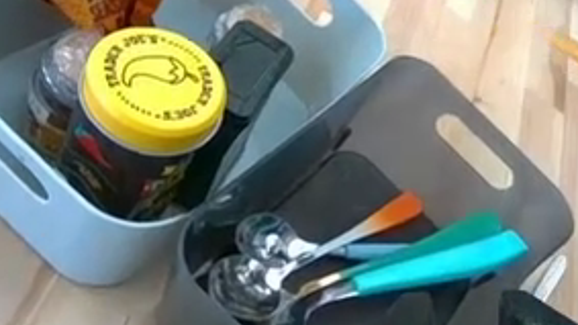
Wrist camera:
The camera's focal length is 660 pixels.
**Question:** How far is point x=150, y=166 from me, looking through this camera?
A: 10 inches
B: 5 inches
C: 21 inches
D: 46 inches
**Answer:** A: 10 inches

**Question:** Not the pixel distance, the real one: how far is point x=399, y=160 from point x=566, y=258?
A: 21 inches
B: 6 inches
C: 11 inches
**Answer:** B: 6 inches

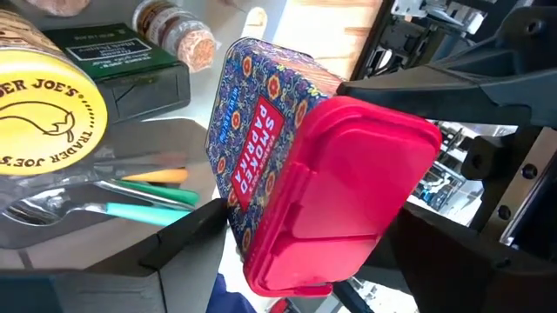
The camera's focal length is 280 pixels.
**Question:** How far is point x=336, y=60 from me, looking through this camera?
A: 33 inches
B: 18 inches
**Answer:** B: 18 inches

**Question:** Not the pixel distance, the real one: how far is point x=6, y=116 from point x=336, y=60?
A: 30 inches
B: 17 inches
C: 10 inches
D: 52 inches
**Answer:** B: 17 inches

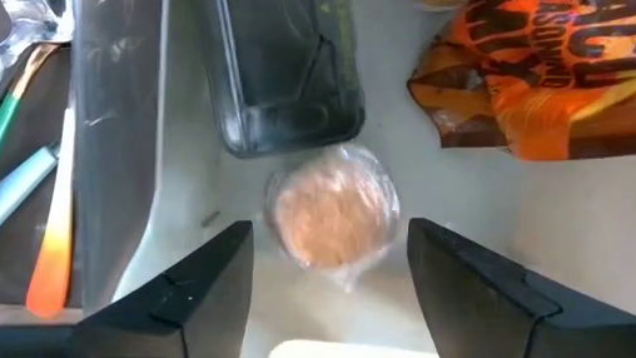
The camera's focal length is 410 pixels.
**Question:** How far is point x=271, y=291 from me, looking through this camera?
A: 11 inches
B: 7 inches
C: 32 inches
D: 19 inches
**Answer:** B: 7 inches

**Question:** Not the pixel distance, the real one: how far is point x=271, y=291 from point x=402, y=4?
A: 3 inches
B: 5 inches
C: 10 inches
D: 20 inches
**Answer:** B: 5 inches

